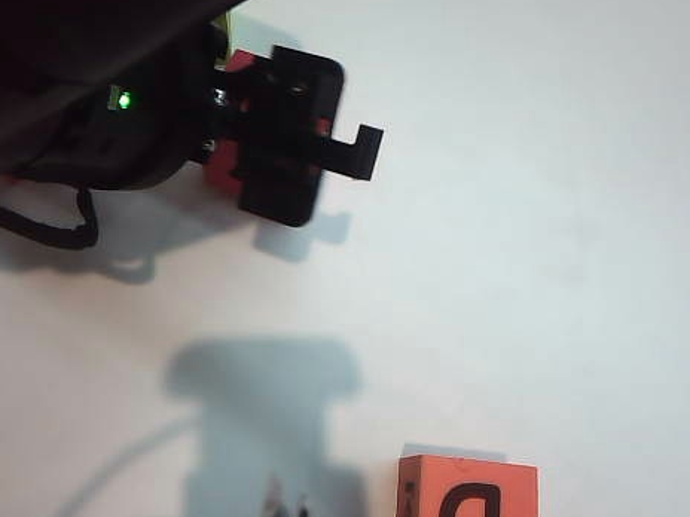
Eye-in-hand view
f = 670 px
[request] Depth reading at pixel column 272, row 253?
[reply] ~35.5 centimetres
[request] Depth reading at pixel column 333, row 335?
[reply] ~34.4 centimetres
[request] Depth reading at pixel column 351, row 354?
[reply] ~34.2 centimetres
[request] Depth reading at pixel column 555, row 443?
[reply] ~33.9 centimetres
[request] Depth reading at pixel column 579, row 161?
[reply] ~39.1 centimetres
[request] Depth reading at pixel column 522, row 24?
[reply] ~41.7 centimetres
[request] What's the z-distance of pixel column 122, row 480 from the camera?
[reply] ~31.3 centimetres
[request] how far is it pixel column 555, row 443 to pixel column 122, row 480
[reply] ~21.0 centimetres
